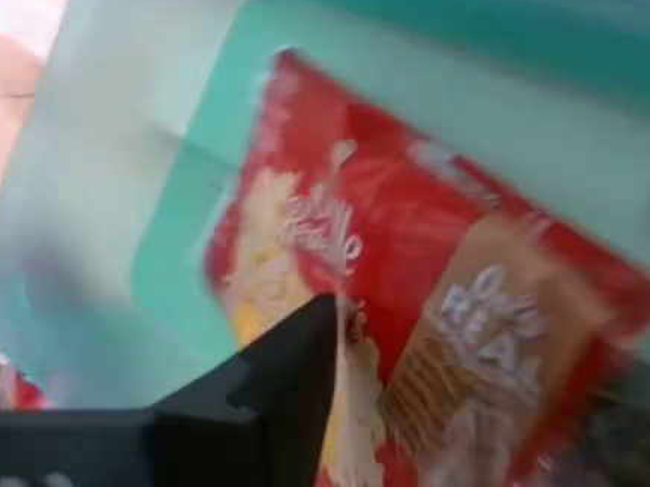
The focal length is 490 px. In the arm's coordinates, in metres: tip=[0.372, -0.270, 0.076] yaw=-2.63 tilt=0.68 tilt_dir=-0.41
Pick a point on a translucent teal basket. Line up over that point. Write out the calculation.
Translucent teal basket: at (644, 99)
Where the gripper would land: (451, 315)
Error right in the picture ≈ 0.053 m
Error up in the picture ≈ 0.071 m
Picture right, in the arm's axes = (cos(yaw), sin(yaw)) = (cos(-2.63), sin(-2.63)) = (-0.872, -0.490)
Picture up, in the arm's axes = (-sin(yaw), cos(yaw)) = (0.490, -0.872)
Move = error right * picture right + error up * picture up = 0.053 * (-0.872, -0.490) + 0.071 * (0.490, -0.872) = (-0.011, -0.088) m
Goal = tip + move = (0.372, -0.270) + (-0.011, -0.088) = (0.361, -0.358) m
Distance to move = sqrt((-0.011)^2 + (-0.088)^2) = 0.089 m
Lined up to begin with (within 0.02 m)? 0.089 >= 0.02, so no
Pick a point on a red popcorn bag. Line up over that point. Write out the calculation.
Red popcorn bag: at (491, 301)
Where the gripper would land: (451, 315)
Error right in the picture ≈ 0.011 m
Error up in the picture ≈ 0.004 m
Picture right, in the arm's axes = (cos(yaw), sin(yaw)) = (cos(-2.63), sin(-2.63)) = (-0.872, -0.490)
Picture up, in the arm's axes = (-sin(yaw), cos(yaw)) = (0.490, -0.872)
Move = error right * picture right + error up * picture up = 0.011 * (-0.872, -0.490) + 0.004 * (0.490, -0.872) = (-0.008, -0.009) m
Goal = tip + move = (0.372, -0.270) + (-0.008, -0.009) = (0.364, -0.279) m
Distance to move = sqrt((-0.008)^2 + (-0.009)^2) = 0.012 m
Lined up to begin with (within 0.02 m)? 0.012 < 0.02, so yes
